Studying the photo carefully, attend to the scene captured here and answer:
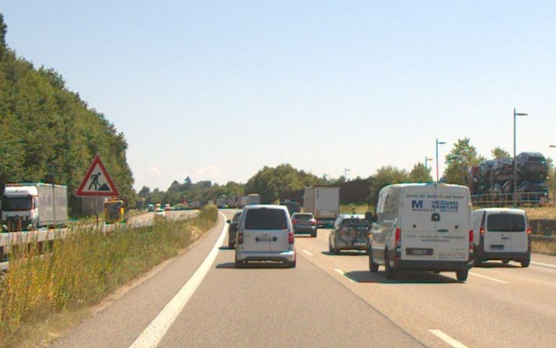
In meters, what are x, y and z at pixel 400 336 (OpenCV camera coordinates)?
(1.59, 2.01, 15.15)

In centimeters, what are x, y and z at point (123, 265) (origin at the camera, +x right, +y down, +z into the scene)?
(-352, 199, 2661)

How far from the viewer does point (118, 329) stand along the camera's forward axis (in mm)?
15590

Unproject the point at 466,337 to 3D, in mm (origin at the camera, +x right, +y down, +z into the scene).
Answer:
(2451, 2029, 15158)

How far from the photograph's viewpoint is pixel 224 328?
15.9 m

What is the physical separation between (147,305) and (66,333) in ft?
15.3

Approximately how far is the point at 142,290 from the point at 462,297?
21.3 feet

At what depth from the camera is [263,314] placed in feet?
60.2

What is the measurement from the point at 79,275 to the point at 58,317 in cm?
378

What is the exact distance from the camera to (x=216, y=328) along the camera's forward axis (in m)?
15.9

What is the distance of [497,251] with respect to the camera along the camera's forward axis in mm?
36014

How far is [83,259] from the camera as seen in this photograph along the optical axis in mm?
21631

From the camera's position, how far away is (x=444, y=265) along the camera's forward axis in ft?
89.1

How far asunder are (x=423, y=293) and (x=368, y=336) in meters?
8.74

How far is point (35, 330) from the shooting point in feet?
48.8

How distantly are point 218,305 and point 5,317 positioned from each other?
5671mm

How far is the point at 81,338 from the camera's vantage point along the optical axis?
14.6 metres
